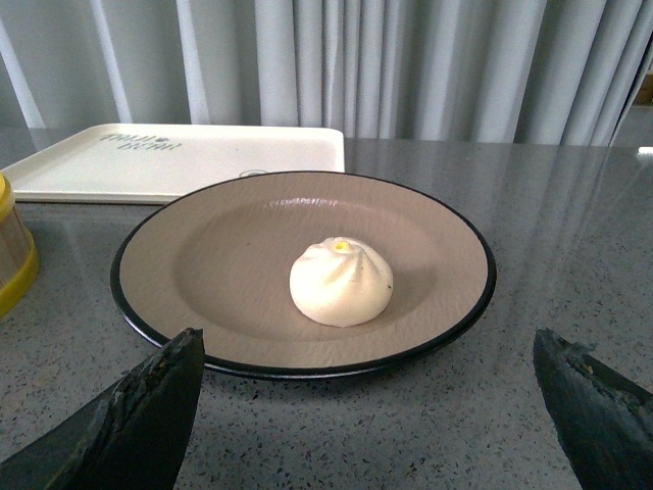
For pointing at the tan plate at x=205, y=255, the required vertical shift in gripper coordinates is down.
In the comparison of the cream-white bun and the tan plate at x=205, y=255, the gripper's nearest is the cream-white bun.
